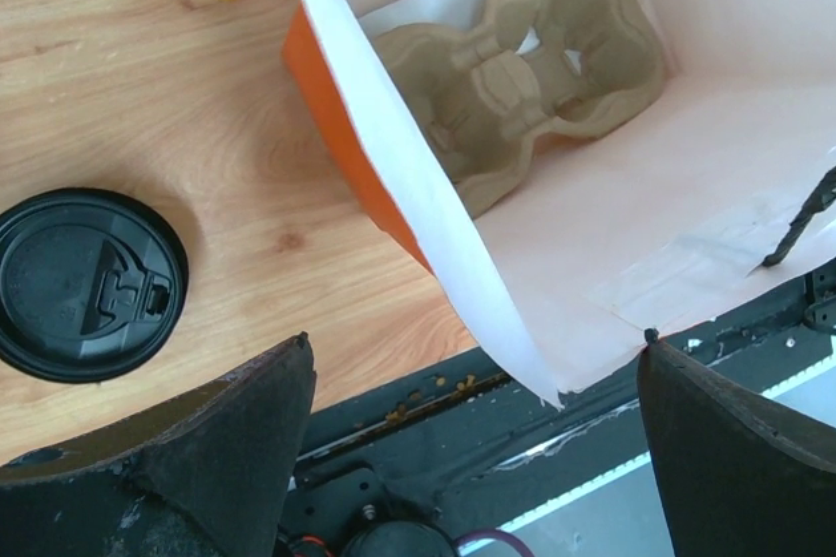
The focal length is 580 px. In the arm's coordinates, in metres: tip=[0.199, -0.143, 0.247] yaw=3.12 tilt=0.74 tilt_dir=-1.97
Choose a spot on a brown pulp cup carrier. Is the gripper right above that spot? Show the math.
Brown pulp cup carrier: at (492, 96)
Going straight down, the gripper lands at: (475, 347)
Gap right in the picture ≈ 0.068 m
Gap up in the picture ≈ 0.081 m
Picture right, in the arm's axes = (cos(yaw), sin(yaw)) = (cos(3.12), sin(3.12)) = (-1.000, 0.022)
Picture up, in the arm's axes = (-sin(yaw), cos(yaw)) = (-0.022, -1.000)
Move = gap right × picture right + gap up × picture up = 0.068 × (-1.000, 0.022) + 0.081 × (-0.022, -1.000) = (-0.070, -0.080) m
Goal = tip + move = (0.199, -0.143) + (-0.070, -0.080) = (0.129, -0.223) m
Distance to move = √((-0.070)² + (-0.080)²) = 0.106 m
Lined up (within 0.02 m)? 0.106 ≥ 0.02, so no
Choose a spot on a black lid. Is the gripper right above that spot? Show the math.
Black lid: at (77, 262)
Going straight down, the gripper lands at: (475, 347)
Gap right in the picture ≈ -0.142 m
Gap up in the picture ≈ -0.006 m, after correcting for the viewing angle (in raw pixels, the point is above the landing spot)
Picture right, in the arm's axes = (cos(yaw), sin(yaw)) = (cos(3.12), sin(3.12)) = (-1.000, 0.022)
Picture up, in the arm's axes = (-sin(yaw), cos(yaw)) = (-0.022, -1.000)
Move = gap right × picture right + gap up × picture up = -0.142 × (-1.000, 0.022) + (-0.006) × (-0.022, -1.000) = (0.142, 0.003) m
Goal = tip + move = (0.199, -0.143) + (0.142, 0.003) = (0.341, -0.140) m
Distance to move = √(0.142² + 0.003²) = 0.142 m
Lined up (within 0.02 m)? 0.142 ≥ 0.02, so no
